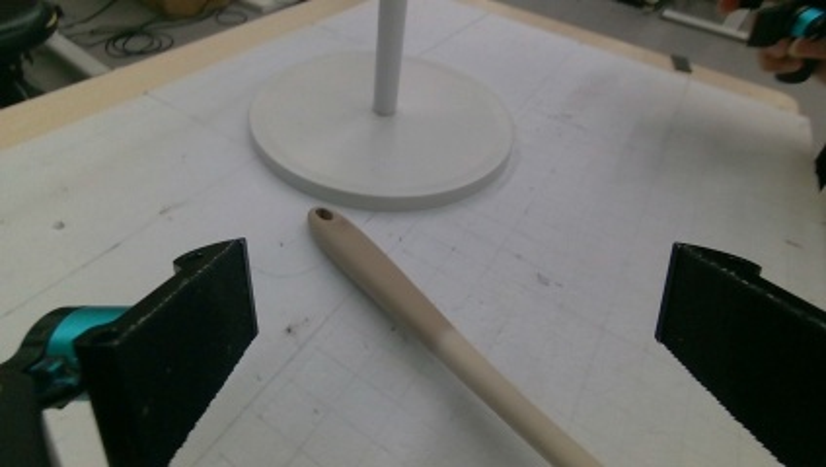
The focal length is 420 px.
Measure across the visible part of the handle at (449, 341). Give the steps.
Physical span: about 1.4 cm
Endpoints: (437, 355), (459, 332)
Span in pixels = sqrt((459 - 437)^2 + (355 - 332)^2) = 32 px
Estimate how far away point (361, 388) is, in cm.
19.8
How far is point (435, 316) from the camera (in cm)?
20.3
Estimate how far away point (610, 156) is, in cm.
35.2
